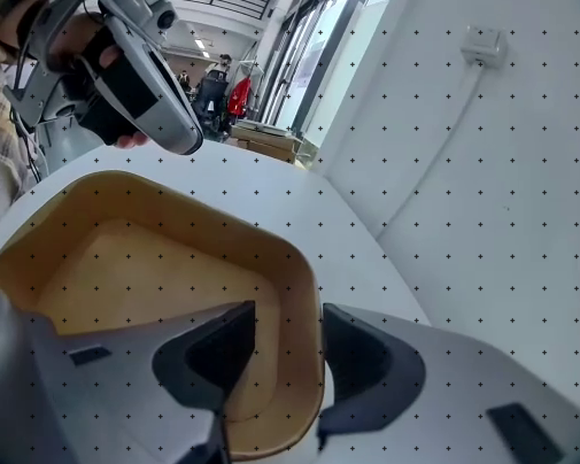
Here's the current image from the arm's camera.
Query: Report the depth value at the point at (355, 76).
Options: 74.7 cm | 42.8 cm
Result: 42.8 cm
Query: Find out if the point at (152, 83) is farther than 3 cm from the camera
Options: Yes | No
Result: Yes
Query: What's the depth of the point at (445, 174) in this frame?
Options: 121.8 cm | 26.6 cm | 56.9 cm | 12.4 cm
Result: 26.6 cm
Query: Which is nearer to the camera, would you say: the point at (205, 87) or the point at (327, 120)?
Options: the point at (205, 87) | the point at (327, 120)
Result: the point at (327, 120)
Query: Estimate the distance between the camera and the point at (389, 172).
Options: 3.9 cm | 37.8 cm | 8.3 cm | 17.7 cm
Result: 37.8 cm
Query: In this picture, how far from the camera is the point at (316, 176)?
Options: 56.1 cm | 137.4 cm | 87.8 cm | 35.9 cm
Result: 56.1 cm
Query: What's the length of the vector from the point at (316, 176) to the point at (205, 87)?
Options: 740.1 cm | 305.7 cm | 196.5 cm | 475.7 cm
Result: 305.7 cm
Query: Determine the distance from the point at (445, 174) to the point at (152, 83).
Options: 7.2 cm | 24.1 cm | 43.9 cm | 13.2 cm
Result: 43.9 cm
